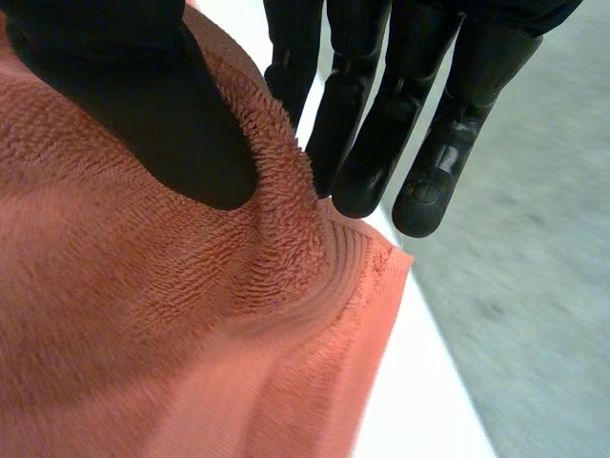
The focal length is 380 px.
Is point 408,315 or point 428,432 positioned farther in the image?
point 408,315

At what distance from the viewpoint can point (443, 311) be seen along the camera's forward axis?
493mm

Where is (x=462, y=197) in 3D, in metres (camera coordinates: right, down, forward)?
(0.215, -0.038, 0.499)

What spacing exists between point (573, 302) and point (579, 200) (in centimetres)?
11.5

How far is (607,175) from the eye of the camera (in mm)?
411

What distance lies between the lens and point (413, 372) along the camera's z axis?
0.369 meters

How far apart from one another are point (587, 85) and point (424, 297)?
0.318m

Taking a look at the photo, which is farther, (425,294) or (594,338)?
(425,294)

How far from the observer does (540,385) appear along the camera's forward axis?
422 mm

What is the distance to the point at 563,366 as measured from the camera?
412 millimetres

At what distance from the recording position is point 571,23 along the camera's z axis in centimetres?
45.1

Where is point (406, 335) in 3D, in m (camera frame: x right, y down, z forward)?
(0.112, 0.117, 0.401)

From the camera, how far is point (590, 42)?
0.437 meters

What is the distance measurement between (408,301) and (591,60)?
35.4 cm

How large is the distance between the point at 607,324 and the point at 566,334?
1.52 inches

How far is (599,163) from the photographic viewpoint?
1.367ft
